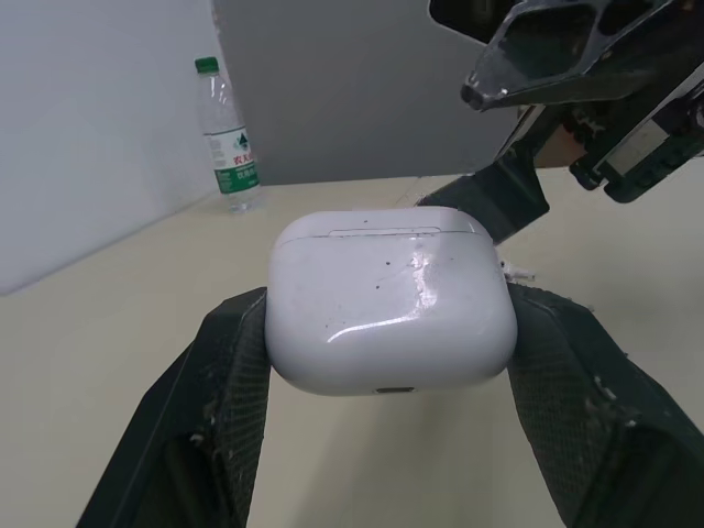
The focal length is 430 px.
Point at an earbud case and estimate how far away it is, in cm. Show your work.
Pixel: (391, 297)
Edge pixels: (267, 307), (508, 295)
Apparent size = √((508 − 267)² + (307 − 295)²) = 241 px
True size ≈ 4.9 cm
Depth = focal length × true size / apparent size = 430 × 4.9 / 241 = 8.7 cm
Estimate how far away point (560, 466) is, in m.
0.070
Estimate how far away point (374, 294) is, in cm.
8.7
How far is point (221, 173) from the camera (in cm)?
64.5
